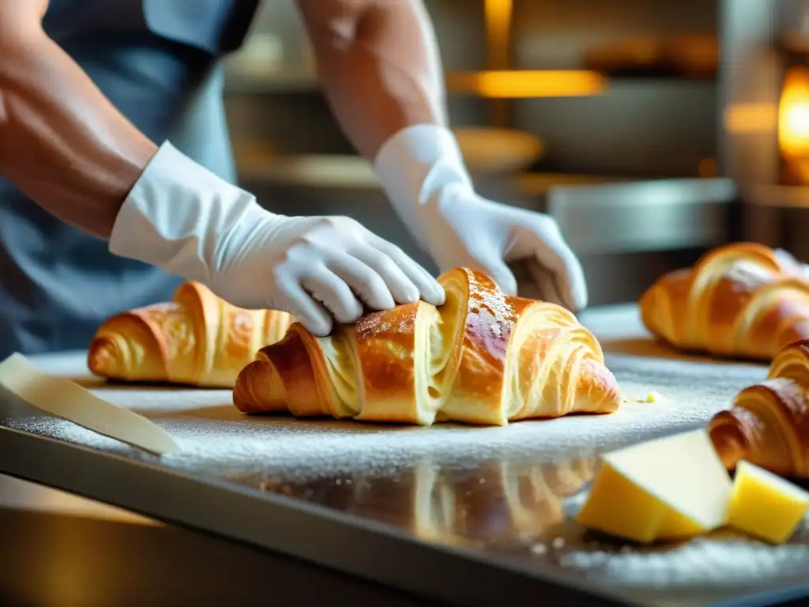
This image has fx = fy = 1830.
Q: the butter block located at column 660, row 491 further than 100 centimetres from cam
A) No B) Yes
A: A
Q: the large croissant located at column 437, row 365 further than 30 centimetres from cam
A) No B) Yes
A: B
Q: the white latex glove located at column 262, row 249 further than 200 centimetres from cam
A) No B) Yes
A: A
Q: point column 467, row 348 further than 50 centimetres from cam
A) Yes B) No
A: A
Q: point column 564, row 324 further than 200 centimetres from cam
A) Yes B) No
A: B
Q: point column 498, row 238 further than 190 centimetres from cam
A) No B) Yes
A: A
